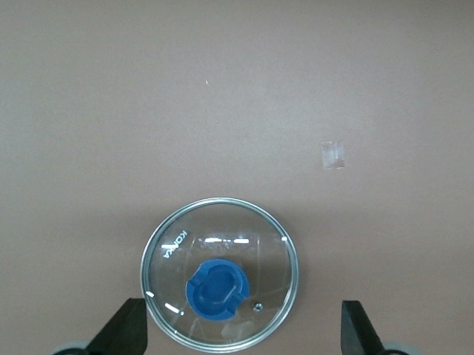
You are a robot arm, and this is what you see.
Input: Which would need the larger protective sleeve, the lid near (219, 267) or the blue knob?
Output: the lid
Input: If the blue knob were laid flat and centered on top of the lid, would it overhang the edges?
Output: no
